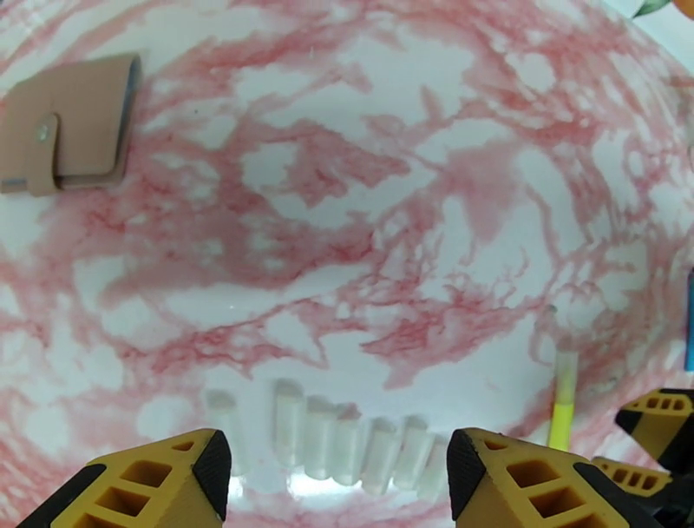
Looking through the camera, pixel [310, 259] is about 0.184 metres away.
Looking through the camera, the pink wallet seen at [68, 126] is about 0.147 metres away.
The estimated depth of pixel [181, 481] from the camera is 0.062 metres.
